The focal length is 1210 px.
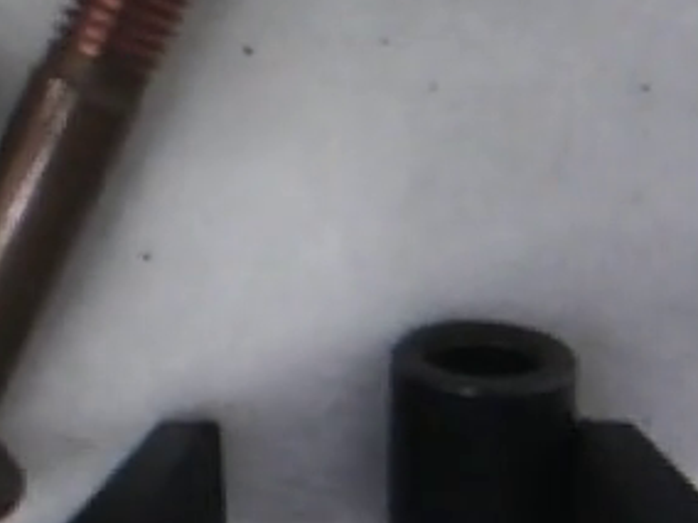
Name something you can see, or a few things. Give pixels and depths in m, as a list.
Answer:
- copper bolt (15, 239): 0.097 m

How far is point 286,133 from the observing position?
10.5 centimetres

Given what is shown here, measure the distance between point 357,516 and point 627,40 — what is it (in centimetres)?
5.1

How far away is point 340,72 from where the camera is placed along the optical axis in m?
0.104

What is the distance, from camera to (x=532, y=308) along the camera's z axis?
0.371ft

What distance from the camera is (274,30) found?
0.334 ft

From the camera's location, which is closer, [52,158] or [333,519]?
[52,158]

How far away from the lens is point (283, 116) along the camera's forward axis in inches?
4.11

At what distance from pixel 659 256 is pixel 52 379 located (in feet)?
0.186

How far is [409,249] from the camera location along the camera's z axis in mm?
110

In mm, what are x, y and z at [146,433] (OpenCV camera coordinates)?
(-18, 16, 112)

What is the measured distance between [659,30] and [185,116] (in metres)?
0.042

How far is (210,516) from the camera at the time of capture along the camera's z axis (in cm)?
11.0

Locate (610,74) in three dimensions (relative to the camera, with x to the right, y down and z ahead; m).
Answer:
(0.023, -0.017, 0.107)

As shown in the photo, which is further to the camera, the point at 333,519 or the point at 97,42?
the point at 333,519

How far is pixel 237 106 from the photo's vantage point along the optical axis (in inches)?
4.08

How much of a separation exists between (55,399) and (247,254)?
0.021m
